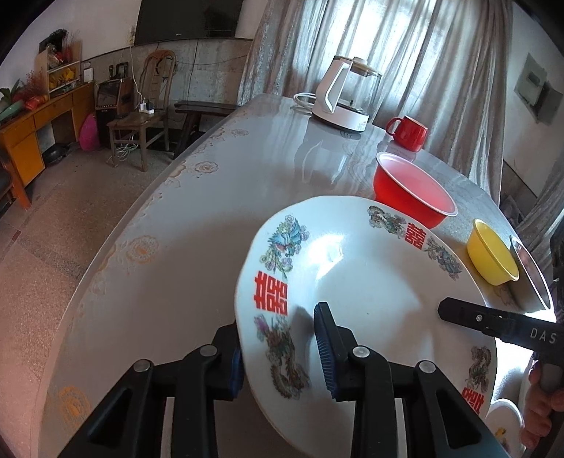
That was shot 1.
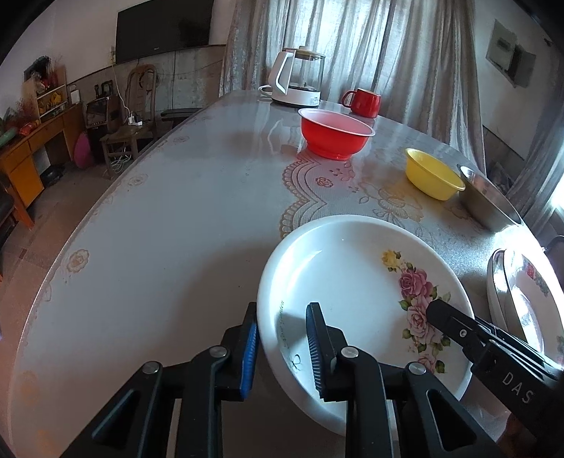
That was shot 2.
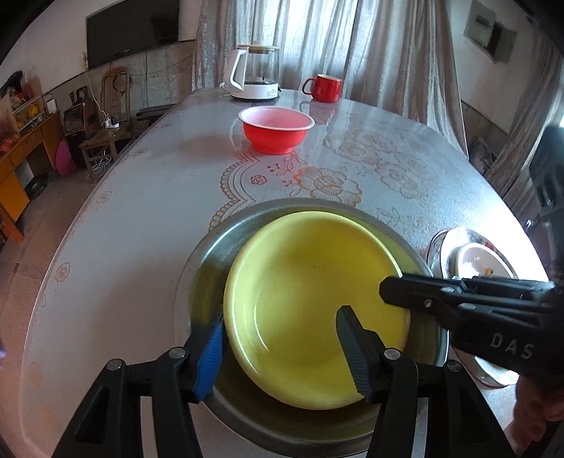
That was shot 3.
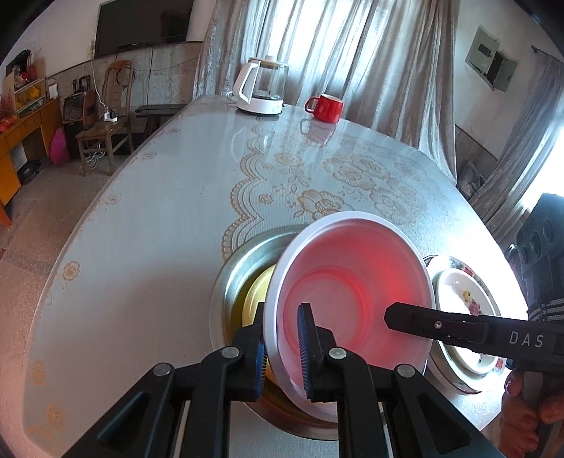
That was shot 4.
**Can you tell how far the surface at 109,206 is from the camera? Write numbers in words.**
twenty-three centimetres

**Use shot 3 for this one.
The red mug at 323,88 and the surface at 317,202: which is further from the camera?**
the red mug at 323,88

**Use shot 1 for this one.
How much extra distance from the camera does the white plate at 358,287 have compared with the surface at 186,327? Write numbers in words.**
three centimetres

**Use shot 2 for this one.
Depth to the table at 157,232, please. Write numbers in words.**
sixteen centimetres

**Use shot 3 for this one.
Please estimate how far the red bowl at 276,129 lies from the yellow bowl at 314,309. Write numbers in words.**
twenty-three centimetres

